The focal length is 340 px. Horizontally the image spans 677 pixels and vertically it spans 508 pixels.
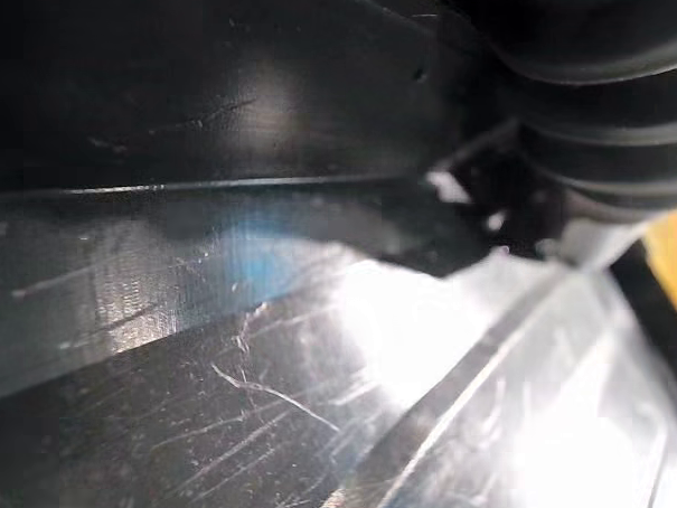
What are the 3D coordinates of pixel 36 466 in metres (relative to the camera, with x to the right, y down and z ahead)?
(-0.073, 0.051, 0.083)

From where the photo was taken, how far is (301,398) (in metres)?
0.087

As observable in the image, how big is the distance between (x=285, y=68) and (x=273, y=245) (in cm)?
5.1

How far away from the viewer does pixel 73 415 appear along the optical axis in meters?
0.086

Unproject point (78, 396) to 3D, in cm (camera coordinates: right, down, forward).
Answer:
(-6.6, 3.7, 8.9)

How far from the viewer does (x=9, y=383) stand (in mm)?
92

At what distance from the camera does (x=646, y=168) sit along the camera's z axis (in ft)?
0.325

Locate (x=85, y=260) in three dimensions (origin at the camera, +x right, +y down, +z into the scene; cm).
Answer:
(-6.5, 0.2, 9.1)

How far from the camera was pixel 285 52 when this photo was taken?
8.6 cm

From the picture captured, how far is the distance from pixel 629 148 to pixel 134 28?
0.135 m

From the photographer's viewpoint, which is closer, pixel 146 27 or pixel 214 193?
pixel 146 27

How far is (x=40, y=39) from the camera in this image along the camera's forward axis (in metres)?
0.070

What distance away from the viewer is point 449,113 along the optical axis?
15.5 centimetres

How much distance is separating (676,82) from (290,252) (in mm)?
111

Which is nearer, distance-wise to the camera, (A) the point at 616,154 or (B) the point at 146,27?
(B) the point at 146,27

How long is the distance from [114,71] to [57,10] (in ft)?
0.066

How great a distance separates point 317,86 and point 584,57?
2.55 inches

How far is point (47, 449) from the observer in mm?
85

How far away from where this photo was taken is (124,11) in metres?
0.069

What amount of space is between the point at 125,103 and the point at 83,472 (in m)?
0.099
